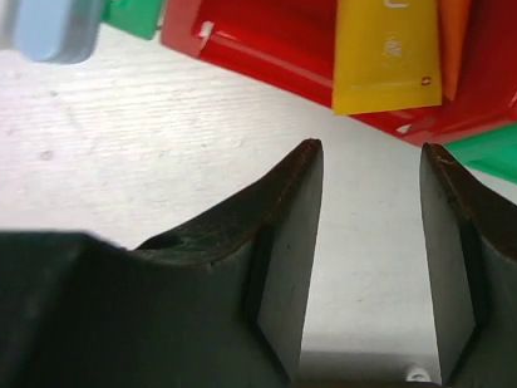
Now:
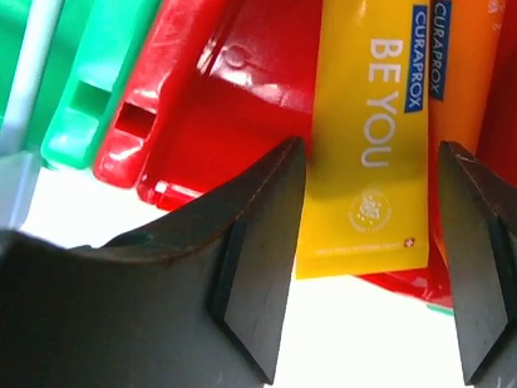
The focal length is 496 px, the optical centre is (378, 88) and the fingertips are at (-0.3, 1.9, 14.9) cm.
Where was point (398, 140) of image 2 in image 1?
out of view
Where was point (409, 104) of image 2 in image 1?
out of view
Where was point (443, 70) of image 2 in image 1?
out of view
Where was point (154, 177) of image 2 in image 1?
[203, 16]
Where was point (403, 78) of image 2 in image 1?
out of view
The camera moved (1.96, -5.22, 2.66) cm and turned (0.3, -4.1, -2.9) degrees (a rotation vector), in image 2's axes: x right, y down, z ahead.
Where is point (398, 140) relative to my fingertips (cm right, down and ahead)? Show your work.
Match in image 1: out of view, so can't triangulate
Depth: about 14.6 cm
Right of the camera = (x - centre x) * depth / focal length = (398 - 378) * 14.6 / 496 = 0.6 cm
Down from the camera = (y - centre y) * depth / focal length = (140 - 88) * 14.6 / 496 = 1.5 cm
Offset = (right, down, depth) - fingertips = (0.6, 1.5, 14.6) - (-0.3, 1.9, 14.9) = (0.9, -0.4, -0.3) cm
Between the fingers? yes
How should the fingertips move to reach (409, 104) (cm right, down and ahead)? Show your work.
Match in image 1: out of view, so can't triangulate
Depth: about 14.5 cm
Right of the camera = (x - centre x) * depth / focal length = (409 - 378) * 14.5 / 496 = 0.9 cm
Down from the camera = (y - centre y) * depth / focal length = (104 - 88) * 14.5 / 496 = 0.5 cm
Offset = (right, down, depth) - fingertips = (0.9, 0.5, 14.5) - (-0.3, 1.9, 14.9) = (1.2, -1.4, -0.4) cm
Between the fingers? maybe
